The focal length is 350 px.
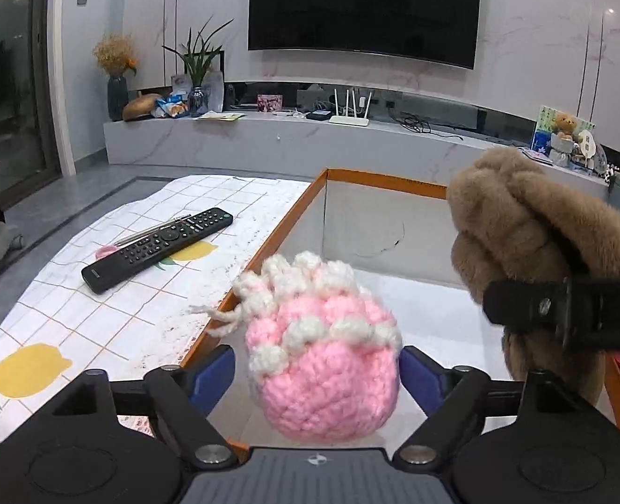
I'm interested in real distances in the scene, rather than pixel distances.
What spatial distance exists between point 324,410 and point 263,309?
47mm

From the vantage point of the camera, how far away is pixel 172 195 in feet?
1.786

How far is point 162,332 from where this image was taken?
0.946 ft

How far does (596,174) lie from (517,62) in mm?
742

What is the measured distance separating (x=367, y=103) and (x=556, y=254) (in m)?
1.764

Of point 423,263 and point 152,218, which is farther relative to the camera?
point 152,218

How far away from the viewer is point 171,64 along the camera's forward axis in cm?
186.3

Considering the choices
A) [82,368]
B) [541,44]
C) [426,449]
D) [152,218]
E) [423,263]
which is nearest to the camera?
[426,449]

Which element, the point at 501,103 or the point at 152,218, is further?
the point at 501,103

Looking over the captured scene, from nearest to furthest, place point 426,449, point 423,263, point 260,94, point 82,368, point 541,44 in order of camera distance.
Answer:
1. point 426,449
2. point 82,368
3. point 423,263
4. point 541,44
5. point 260,94

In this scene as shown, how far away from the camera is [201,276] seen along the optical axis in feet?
1.187

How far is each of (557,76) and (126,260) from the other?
80.23 inches

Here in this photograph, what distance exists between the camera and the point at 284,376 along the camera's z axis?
117mm

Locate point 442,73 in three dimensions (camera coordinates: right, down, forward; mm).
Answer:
(674, -927, 1540)

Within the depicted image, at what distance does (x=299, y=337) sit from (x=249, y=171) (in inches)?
70.90

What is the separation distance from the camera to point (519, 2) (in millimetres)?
1194

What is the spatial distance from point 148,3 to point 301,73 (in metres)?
1.196

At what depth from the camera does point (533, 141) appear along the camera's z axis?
1543mm

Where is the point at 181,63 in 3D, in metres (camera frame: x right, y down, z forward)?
(-0.798, -1.183, 1.845)

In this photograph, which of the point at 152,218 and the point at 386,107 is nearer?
the point at 152,218

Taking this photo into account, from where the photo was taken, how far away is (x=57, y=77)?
1562mm

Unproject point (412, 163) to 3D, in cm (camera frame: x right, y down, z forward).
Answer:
(48.7, -42.8, 159.2)

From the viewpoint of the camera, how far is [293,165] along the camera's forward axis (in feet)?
5.757
